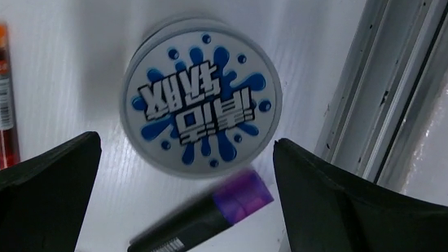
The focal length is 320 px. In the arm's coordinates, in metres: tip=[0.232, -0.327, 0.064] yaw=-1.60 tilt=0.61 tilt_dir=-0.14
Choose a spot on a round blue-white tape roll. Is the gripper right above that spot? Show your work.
Round blue-white tape roll: pixel (202, 96)
Spot straight below the gripper: (185, 143)
Gap right in the image: about 0.006 m
Gap up in the image: about 0.027 m
Image right, in the arm's axes = (cos(yaw), sin(yaw)) = (cos(-1.60), sin(-1.60)) = (-0.029, -1.000)
Image up, in the arm's axes = (-sin(yaw), cos(yaw)) = (1.000, -0.029)
Move = gap right * image right + gap up * image up = 0.006 * (-0.029, -1.000) + 0.027 * (1.000, -0.029) = (0.027, -0.007) m
New position = tip + move = (0.232, -0.327) + (0.027, -0.007) = (0.259, -0.334) m
Length of the move = sqrt(0.027^2 + (-0.007)^2) = 0.028 m
Lined up (within 0.02 m)? 0.028 >= 0.02, so no
